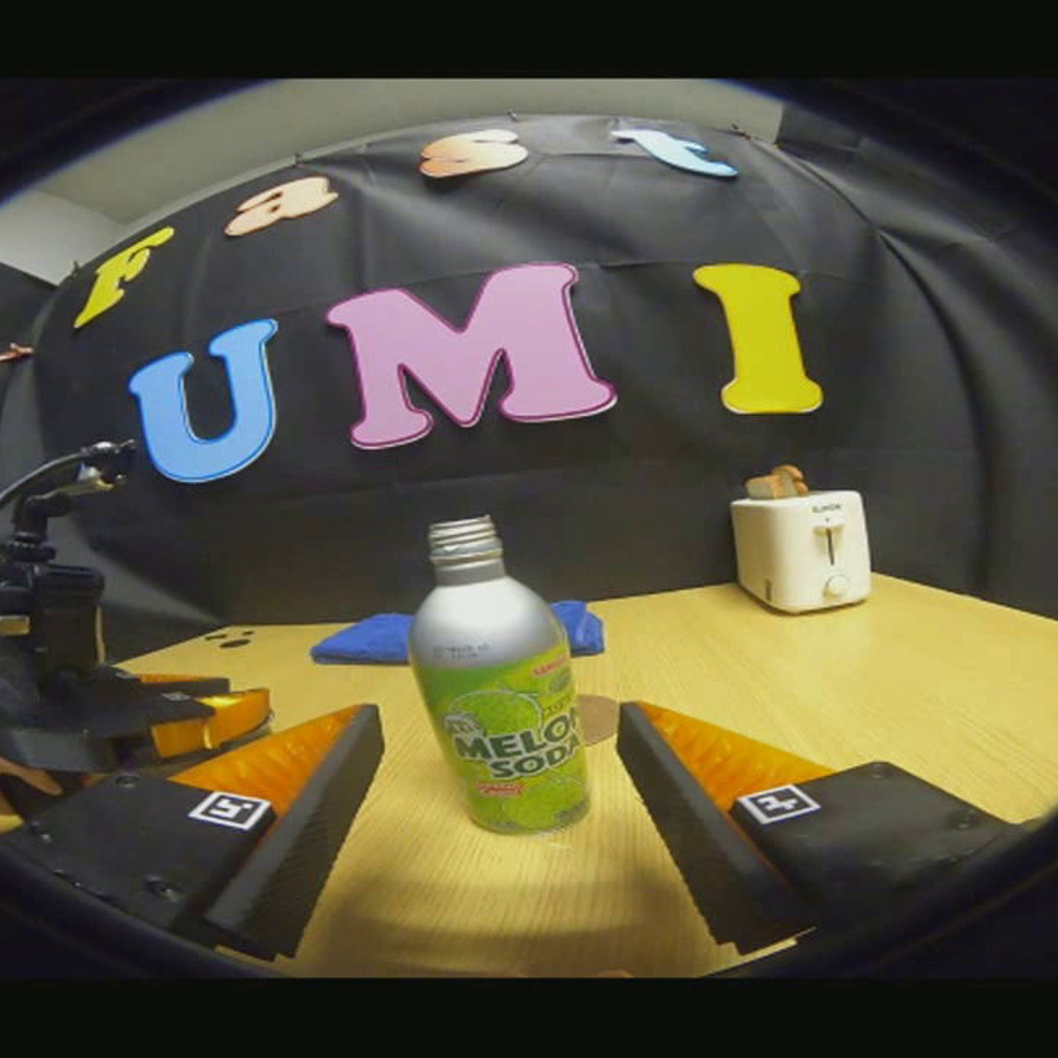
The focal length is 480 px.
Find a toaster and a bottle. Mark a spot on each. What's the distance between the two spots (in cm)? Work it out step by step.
Toaster: at (803, 551), depth ~ 44.6 cm
Bottle: at (500, 692), depth ~ 17.3 cm
Offset across the image ~ 35.5 cm
Depth offset = 44.6 - 17.3 = 27.3 cm
Distance = sqrt(offset across the image**2 + depth offset**2) = sqrt(35.5**2 + 27.3**2) = 44.8 cm
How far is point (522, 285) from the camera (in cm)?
59.6
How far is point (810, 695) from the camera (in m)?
0.285
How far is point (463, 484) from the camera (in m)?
0.685
